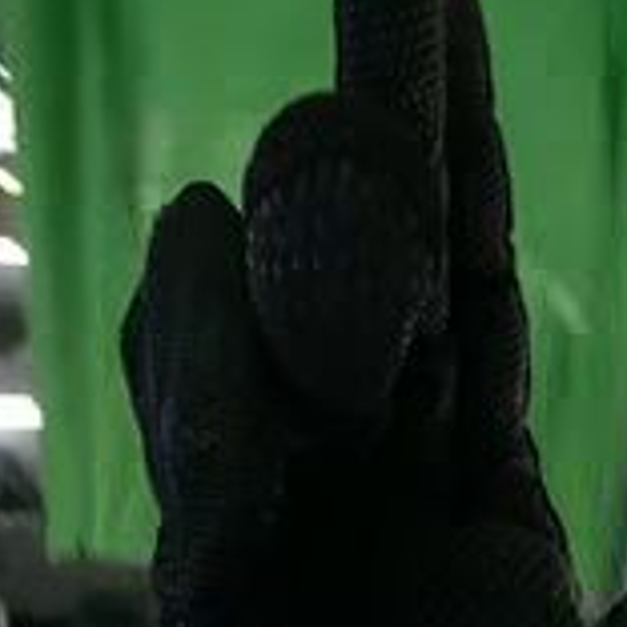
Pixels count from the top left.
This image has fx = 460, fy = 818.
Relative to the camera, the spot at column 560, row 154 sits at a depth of 113.0 cm.
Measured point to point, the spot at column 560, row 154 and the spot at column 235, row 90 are 86.0 cm apart.
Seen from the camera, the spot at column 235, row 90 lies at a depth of 117.8 cm.
